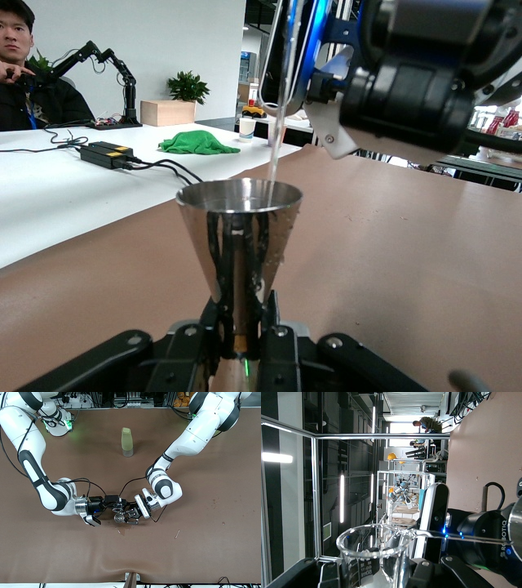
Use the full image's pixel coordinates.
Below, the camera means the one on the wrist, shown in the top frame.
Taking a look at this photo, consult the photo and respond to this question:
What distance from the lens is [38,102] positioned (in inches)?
57.95

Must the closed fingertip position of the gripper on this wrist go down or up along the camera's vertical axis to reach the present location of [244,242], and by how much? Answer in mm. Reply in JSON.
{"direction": "up", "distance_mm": 48}

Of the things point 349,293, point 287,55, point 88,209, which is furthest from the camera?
point 88,209

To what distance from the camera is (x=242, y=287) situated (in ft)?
0.386

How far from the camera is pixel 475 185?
1018 mm

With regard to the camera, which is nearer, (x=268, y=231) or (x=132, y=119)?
(x=268, y=231)

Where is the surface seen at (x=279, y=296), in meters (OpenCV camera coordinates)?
(0.018, 0.112, 0.364)

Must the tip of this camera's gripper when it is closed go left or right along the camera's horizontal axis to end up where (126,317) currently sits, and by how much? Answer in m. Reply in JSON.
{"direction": "left", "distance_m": 0.121}

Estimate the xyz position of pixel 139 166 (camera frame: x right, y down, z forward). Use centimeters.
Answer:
(-30.0, -8.1, 76.5)

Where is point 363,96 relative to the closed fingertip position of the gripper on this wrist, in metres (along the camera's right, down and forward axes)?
(0.064, -0.117, 0.003)

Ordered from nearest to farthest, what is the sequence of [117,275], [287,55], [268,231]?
[268,231] → [287,55] → [117,275]

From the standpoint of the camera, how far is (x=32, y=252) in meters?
0.390

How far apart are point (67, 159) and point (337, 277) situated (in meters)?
0.690

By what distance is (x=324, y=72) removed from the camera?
0.667 ft

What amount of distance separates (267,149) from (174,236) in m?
0.742

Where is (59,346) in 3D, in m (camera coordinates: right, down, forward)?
(-0.171, 0.124, 0.263)

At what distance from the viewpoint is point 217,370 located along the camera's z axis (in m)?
0.127

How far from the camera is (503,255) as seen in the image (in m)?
0.546

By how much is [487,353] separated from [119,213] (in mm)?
528

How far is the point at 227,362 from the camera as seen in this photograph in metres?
0.127

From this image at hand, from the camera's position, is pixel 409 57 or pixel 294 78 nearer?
pixel 409 57

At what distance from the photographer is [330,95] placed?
0.207 m

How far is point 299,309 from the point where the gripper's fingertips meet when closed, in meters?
0.200

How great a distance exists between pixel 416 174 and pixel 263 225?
1.074 metres

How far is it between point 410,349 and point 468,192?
0.783m

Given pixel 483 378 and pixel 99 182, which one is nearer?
pixel 483 378

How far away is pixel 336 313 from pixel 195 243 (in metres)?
0.280
